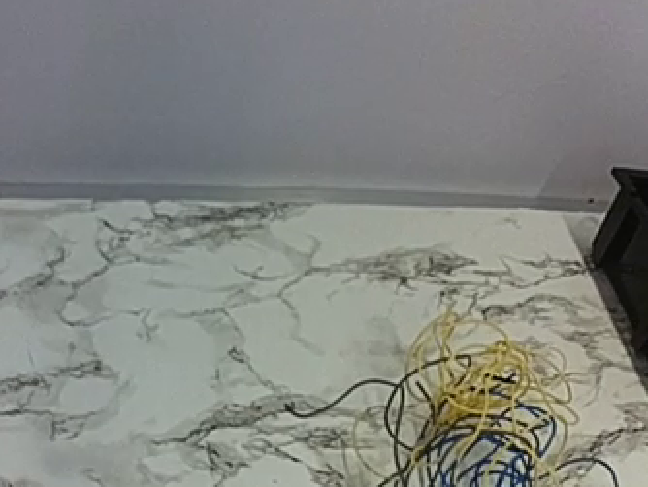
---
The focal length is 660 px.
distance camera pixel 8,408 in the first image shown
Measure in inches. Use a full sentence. The estimated depth of pixel 8,408 in the first image shown from the camera is 14.0 in.
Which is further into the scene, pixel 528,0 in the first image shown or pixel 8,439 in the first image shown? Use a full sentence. Measured from the camera, the farther of pixel 528,0 in the first image shown and pixel 8,439 in the first image shown is pixel 528,0 in the first image shown.
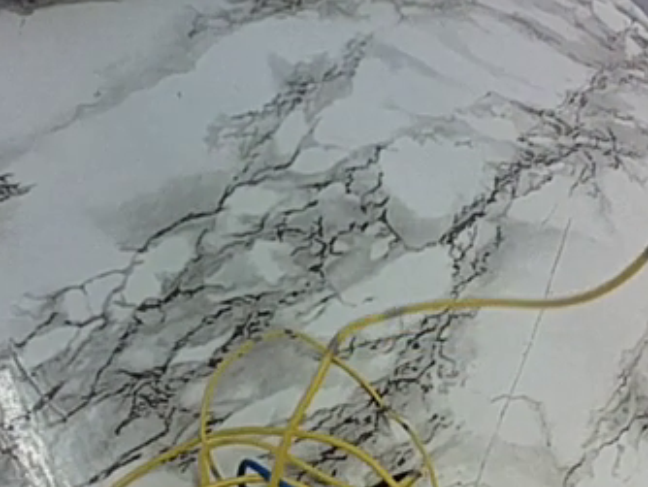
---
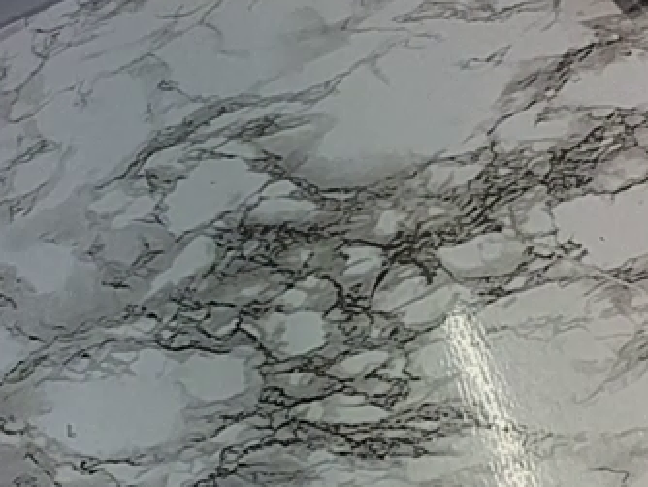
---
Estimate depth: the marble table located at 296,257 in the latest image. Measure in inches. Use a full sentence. The distance between the lens and the marble table located at 296,257 in the latest image is 12.4 in.
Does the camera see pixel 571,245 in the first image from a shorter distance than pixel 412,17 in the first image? no
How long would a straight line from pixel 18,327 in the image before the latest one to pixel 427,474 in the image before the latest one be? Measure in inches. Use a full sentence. The distance separating pixel 18,327 in the image before the latest one and pixel 427,474 in the image before the latest one is roughly 5.4 in.
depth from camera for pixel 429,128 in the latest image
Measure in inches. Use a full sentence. The camera is separated from pixel 429,128 in the latest image by 13.4 in.
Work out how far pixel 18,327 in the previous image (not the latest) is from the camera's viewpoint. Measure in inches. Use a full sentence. Seen from the camera, pixel 18,327 in the previous image (not the latest) lies at a depth of 7.2 in.
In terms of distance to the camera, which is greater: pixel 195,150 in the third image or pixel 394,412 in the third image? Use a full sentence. Given pixel 195,150 in the third image and pixel 394,412 in the third image, the farther one from the lens is pixel 195,150 in the third image.
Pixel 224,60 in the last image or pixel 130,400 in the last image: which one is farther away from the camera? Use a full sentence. Of pixel 224,60 in the last image and pixel 130,400 in the last image, the more distant from the viewpoint is pixel 224,60 in the last image.
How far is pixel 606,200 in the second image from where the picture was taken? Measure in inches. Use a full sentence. In camera coordinates, pixel 606,200 in the second image has a depth of 12.8 in.
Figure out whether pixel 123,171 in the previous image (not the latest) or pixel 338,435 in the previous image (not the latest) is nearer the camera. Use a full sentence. Of pixel 338,435 in the previous image (not the latest) and pixel 123,171 in the previous image (not the latest), the camera is closer to pixel 338,435 in the previous image (not the latest).
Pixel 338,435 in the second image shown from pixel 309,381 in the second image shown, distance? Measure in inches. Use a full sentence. As the crow flies, pixel 338,435 in the second image shown to pixel 309,381 in the second image shown is 0.8 in.
